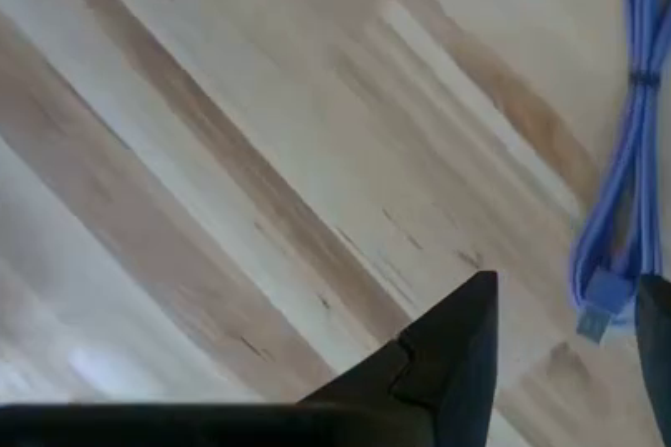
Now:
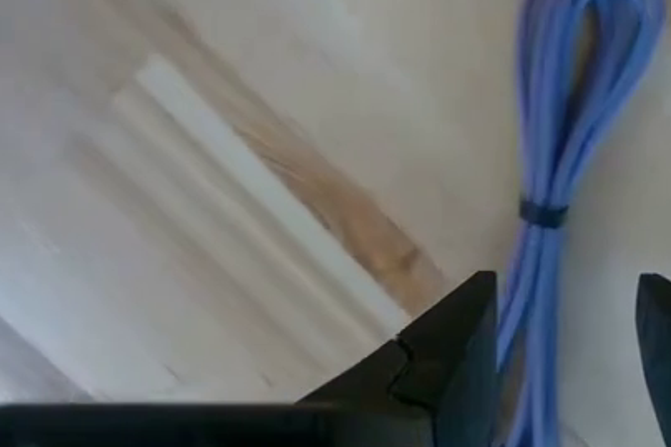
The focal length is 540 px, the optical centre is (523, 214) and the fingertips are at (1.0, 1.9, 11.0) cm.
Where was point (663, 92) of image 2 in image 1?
out of view
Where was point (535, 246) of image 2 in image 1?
[640, 104]
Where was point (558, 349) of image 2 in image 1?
[657, 185]
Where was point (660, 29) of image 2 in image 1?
out of view
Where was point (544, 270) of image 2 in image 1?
[646, 120]
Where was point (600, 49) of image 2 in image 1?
out of view
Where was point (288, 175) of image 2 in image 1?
[471, 70]
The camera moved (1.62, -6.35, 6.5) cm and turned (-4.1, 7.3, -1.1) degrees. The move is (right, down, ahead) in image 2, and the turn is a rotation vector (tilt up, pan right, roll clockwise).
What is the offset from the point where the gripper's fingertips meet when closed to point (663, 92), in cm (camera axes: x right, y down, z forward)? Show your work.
Match in image 1: out of view, so can't triangulate
Estimated depth ≈ 13.9 cm
Right of the camera = (x - centre x) × depth / focal length = (663 - 523) × 13.9 / 540 = 3.6 cm
Down from the camera = (y - centre y) × depth / focal length = (92 - 214) × 13.9 / 540 = -3.1 cm
Offset = (right, down, depth) - fingertips = (3.6, -3.1, 13.9) - (1.0, 1.9, 11.0) = (2.6, -5.0, 2.9) cm
Would closing now pinch that exact spot? no
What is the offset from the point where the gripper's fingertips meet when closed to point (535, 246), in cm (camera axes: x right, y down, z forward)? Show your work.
Match in image 1: (640, 104)
Lens distortion: small
With the camera's turn undone = (640, 104) rotated by (4.1, -7.3, 1.1) degrees = (573, 67)
Parallax in y = 67 - 246 = -179 px
Pixels from centre = 67 - 214 = -147 px
Depth = (focal length × move down - pixels from centre × move ahead) / parallax = (540 × (-6.35) - (-147) × 6.5) / (-179) = (-3429 - (-955.5)) / (-179) = -2473.5 / (-179) = 13.8 cm
Right of the camera = (x - centre x) × depth / focal length = (535 - 523) × 13.8 / 540 = 0.3 cm
Down from the camera = (y - centre y) × depth / focal length = (246 - 214) × 13.8 / 540 = 0.8 cm
Offset = (right, down, depth) - fingertips = (0.3, 0.8, 13.8) - (1.0, 1.9, 11.0) = (-0.7, -1.1, 2.8) cm
Would closing now pinch that exact spot? no
